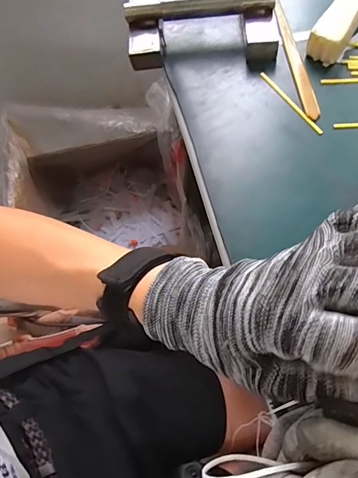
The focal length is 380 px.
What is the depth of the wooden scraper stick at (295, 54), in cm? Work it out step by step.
Opposite edges: (275, 2), (315, 121)
True size ≈ 15.1 cm
Size in the image = √((315 − 275)² + (121 − 2)²) = 126 px
Distance = focal length × true size / size in the image = 380 × 15.1 / 126 = 45.5 cm
